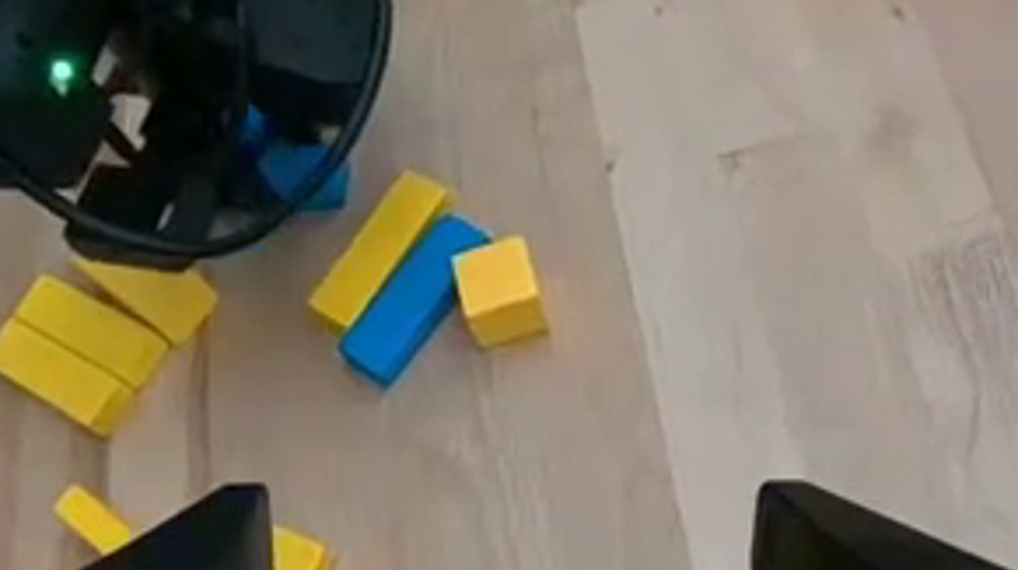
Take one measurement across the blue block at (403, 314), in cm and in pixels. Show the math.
Actual size ≈ 7.8 cm
Edges: (361, 369), (473, 225)
Size in the image = √((473 − 361)² + (369 − 225)²) = 182 px
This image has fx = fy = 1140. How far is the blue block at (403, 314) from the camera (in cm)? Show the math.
Distance from the camera = focal length × actual size ÷ size in the image = 1140 × 7.8 ÷ 182 = 48.9 cm
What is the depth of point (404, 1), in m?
0.564
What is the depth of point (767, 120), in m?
0.477
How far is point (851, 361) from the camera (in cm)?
42.2
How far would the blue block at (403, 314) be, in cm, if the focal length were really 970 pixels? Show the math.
Distance from the camera = focal length × actual size ÷ size in the image = 970 × 7.8 ÷ 182 = 41.6 cm
